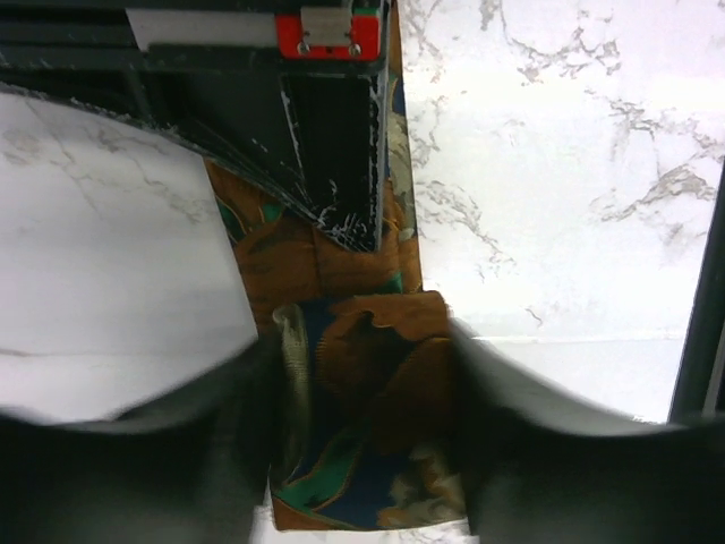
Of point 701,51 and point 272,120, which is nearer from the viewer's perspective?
point 272,120

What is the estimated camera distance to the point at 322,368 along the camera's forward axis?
0.136m

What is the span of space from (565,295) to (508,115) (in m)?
0.083

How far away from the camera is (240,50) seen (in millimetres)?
88

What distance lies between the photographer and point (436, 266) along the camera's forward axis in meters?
0.187

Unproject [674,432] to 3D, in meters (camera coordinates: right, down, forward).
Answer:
(0.029, 0.015, 0.041)

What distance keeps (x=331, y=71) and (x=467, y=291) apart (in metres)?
0.123

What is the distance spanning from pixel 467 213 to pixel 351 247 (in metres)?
0.053

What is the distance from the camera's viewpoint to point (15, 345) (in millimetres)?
176

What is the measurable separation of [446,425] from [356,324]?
0.133 ft

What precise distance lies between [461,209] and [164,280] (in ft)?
0.403

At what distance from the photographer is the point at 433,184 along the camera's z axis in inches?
7.03

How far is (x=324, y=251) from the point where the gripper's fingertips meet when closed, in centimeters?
3.9

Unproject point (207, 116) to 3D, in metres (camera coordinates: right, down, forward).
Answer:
(-0.045, -0.044, 0.125)

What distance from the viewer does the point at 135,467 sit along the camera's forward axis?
0.052m

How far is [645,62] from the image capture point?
176mm

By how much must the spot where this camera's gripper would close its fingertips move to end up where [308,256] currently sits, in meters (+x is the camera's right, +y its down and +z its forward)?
(-0.022, -0.025, 0.024)

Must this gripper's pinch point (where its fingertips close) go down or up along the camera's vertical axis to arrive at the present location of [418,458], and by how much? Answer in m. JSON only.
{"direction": "down", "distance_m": 0.036}

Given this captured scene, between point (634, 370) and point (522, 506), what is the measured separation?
173mm

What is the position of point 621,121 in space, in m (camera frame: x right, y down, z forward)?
(0.104, -0.062, 0.181)

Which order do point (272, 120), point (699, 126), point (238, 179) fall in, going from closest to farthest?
point (272, 120) < point (238, 179) < point (699, 126)

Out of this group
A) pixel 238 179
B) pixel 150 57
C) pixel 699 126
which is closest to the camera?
pixel 150 57

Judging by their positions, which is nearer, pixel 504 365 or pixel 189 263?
pixel 504 365

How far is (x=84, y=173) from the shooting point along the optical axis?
0.163 m

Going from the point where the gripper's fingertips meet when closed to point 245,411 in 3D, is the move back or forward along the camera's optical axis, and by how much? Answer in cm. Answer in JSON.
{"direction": "back", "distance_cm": 5.4}

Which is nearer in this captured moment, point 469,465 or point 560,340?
point 469,465

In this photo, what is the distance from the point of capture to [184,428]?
0.217ft
